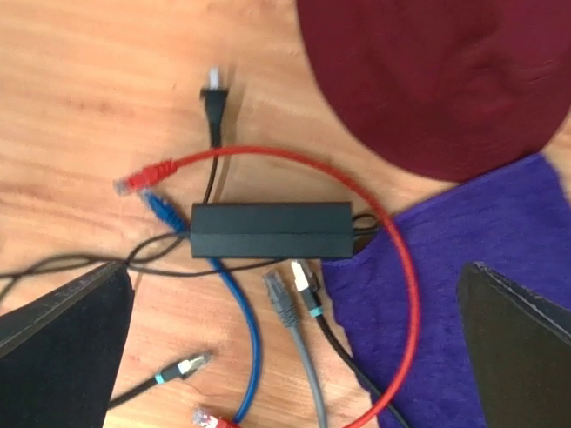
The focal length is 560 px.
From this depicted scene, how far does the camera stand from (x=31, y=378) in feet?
0.312

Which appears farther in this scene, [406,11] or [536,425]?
[406,11]

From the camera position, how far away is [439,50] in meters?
0.395

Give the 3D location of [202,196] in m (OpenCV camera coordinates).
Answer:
(-0.062, -0.014, 0.426)

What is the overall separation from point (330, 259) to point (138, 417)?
0.196m

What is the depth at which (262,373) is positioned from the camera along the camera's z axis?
42.8 centimetres

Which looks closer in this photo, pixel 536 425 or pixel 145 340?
pixel 536 425

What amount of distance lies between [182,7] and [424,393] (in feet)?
1.111

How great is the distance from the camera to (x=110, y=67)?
1.404 feet

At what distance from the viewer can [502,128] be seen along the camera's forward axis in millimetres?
401

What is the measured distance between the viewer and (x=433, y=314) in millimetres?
407

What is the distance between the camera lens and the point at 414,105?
40.6 centimetres

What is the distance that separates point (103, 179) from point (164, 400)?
17.7 centimetres

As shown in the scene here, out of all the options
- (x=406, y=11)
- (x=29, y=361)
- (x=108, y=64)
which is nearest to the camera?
(x=29, y=361)

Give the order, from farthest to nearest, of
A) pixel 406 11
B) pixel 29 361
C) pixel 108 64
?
pixel 108 64, pixel 406 11, pixel 29 361

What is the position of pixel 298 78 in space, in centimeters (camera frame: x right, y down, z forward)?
(1.0, -10.1, 41.6)

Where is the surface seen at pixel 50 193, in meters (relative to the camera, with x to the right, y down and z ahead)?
(-0.181, -0.016, 0.437)

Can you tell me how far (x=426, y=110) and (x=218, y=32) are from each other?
0.164m

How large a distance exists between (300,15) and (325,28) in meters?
0.021

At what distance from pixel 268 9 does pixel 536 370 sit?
14.53 inches

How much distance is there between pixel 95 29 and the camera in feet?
1.403

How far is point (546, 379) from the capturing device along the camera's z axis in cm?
9.5

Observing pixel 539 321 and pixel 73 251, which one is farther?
pixel 73 251
